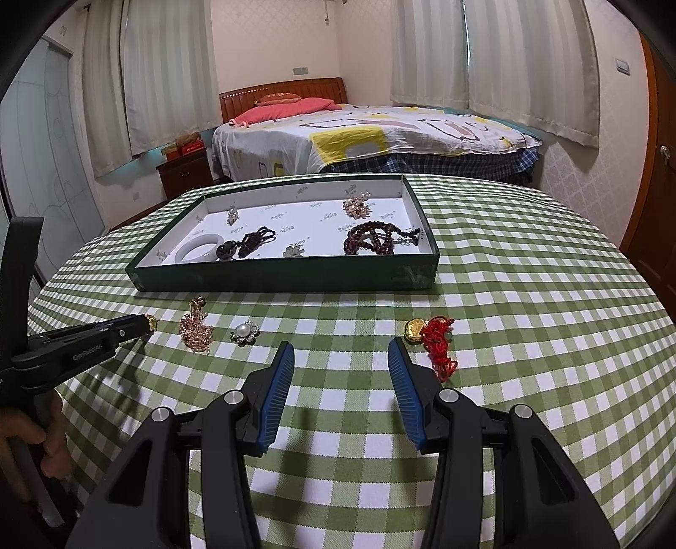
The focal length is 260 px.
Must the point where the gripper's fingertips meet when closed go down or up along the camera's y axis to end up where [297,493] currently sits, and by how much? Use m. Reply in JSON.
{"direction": "down", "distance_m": 0.072}

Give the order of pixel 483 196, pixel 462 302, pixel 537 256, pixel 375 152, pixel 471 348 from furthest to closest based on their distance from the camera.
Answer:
pixel 375 152 → pixel 483 196 → pixel 537 256 → pixel 462 302 → pixel 471 348

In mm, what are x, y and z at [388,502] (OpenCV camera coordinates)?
(23, 109, 92)

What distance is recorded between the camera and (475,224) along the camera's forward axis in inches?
11.53

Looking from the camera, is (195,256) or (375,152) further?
(375,152)

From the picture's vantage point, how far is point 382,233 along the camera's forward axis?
27.5 cm

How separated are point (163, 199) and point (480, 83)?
9.383 ft

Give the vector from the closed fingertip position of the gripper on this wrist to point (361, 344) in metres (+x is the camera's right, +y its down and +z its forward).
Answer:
(0.012, 0.006, 0.045)

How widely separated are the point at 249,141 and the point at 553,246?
1.134 m

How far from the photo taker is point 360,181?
1.164ft

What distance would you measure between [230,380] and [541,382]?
0.213 m

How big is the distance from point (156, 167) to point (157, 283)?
2.110 m

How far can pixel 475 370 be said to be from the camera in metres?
0.147

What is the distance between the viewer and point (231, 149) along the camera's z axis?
1324mm

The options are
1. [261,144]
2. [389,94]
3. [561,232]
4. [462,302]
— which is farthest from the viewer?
[389,94]

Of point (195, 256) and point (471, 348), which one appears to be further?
point (195, 256)

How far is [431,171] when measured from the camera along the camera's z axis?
76.6cm

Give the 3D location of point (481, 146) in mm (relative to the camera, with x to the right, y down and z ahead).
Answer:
(567, -557, 838)

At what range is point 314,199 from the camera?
1.227ft

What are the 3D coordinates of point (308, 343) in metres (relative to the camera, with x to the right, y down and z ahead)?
(-0.024, 0.043, 0.178)

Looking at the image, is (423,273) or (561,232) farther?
(561,232)

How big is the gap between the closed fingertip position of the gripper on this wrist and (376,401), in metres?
0.040

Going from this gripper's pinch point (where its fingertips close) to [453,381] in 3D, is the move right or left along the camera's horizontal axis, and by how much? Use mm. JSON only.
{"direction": "right", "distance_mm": 69}

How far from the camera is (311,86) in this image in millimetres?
2166

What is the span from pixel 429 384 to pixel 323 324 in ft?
0.380

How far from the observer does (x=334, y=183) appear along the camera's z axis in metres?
0.360

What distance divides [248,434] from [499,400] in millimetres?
142
